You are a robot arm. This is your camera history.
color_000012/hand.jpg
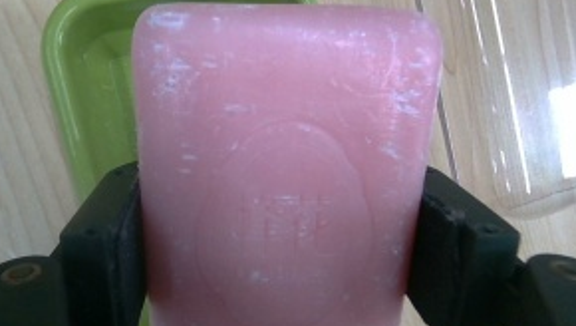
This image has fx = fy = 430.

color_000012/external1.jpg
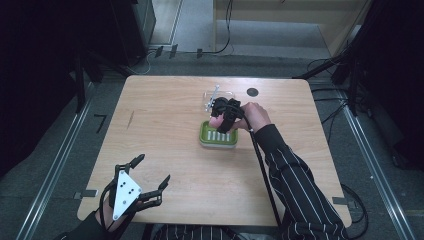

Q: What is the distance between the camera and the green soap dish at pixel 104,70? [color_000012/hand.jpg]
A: The depth at the green soap dish at pixel 104,70 is 15.0 cm.
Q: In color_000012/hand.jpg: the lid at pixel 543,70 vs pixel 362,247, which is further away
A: Depth comparison of the lid at pixel 543,70 and pixel 362,247: the farther is the lid at pixel 543,70.
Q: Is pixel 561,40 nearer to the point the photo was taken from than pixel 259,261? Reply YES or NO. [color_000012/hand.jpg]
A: NO
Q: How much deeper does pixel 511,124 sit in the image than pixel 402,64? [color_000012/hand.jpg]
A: From the camera, pixel 511,124 is more distant than pixel 402,64 by 14.8 cm.
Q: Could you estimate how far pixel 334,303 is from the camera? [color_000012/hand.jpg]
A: Relative to the camera, pixel 334,303 sits at a depth of 7.3 cm.
